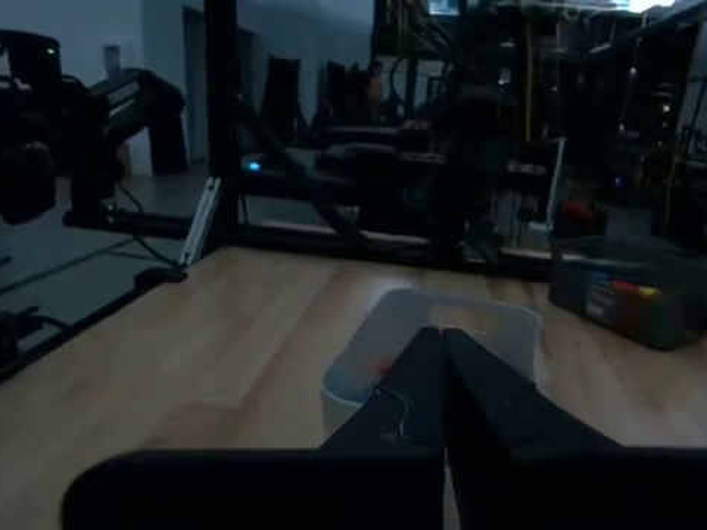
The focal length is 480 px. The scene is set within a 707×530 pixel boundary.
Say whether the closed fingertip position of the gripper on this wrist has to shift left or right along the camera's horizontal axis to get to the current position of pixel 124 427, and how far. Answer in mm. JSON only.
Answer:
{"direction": "left", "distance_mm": 188}

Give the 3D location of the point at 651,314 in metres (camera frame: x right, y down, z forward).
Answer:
(0.344, 0.057, 0.522)

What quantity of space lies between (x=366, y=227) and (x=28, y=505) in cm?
91.3

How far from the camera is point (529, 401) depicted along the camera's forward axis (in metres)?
0.069

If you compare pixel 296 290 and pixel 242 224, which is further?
pixel 242 224

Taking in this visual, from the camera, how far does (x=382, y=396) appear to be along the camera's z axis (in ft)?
0.237

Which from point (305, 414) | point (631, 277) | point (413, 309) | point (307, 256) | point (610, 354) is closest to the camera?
point (305, 414)

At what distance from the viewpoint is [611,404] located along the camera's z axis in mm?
422

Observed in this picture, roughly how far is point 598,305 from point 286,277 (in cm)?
41.7

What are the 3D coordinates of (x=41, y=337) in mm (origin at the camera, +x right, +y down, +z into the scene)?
(-298, 70, 485)

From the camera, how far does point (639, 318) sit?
534mm

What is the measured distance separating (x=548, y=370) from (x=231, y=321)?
342 mm

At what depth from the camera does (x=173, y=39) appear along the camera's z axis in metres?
4.883

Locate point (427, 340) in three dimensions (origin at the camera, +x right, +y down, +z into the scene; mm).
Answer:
(15, 15, 97)

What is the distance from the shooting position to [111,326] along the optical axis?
51.8 centimetres

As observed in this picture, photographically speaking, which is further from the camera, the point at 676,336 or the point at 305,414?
the point at 676,336

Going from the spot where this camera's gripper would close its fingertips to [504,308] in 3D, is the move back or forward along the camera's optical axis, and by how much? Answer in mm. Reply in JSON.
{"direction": "forward", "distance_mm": 315}

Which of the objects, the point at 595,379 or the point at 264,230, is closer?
the point at 595,379

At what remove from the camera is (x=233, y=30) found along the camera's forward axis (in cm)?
70.9

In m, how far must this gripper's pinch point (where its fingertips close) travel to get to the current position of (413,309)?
0.347

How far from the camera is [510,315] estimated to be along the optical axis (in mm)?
417

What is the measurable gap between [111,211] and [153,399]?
1.868 ft

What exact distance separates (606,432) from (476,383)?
381mm

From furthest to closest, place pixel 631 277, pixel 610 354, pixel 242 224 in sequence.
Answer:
1. pixel 242 224
2. pixel 631 277
3. pixel 610 354

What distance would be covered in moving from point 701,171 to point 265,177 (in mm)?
5005

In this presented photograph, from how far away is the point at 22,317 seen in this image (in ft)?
1.452

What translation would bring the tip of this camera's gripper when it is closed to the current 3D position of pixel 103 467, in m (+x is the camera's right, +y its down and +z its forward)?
(-0.039, -0.004, -0.071)
